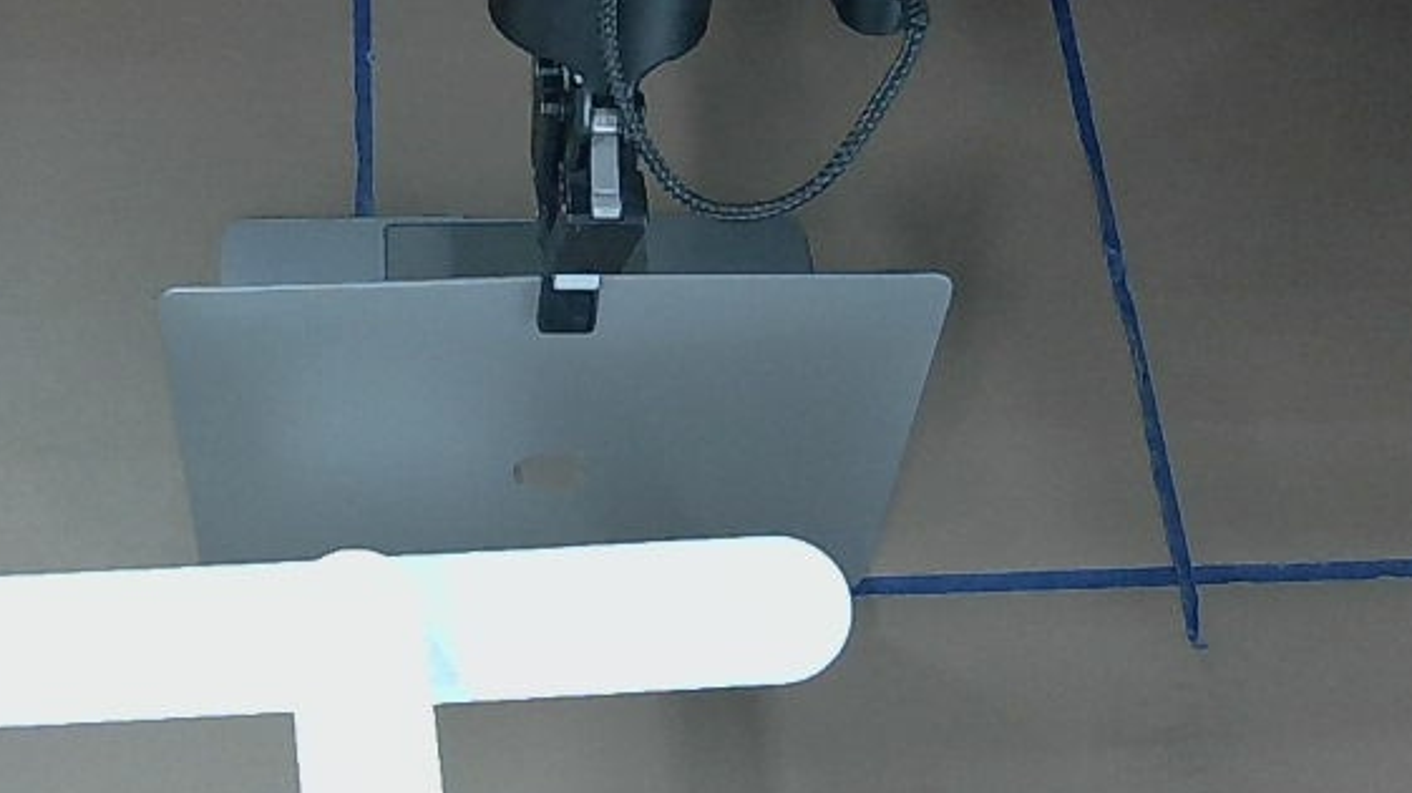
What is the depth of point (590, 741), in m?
0.814
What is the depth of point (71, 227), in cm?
91.6
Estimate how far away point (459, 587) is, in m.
0.481
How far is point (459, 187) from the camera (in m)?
0.929
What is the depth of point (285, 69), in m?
0.959
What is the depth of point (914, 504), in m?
0.867
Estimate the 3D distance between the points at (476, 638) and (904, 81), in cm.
59.3
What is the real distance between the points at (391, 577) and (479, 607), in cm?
2.7
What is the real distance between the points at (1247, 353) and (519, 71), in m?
0.416
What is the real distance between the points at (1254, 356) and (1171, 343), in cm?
4.3
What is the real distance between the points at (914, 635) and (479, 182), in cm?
32.5
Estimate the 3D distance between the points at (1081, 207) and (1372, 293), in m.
0.159
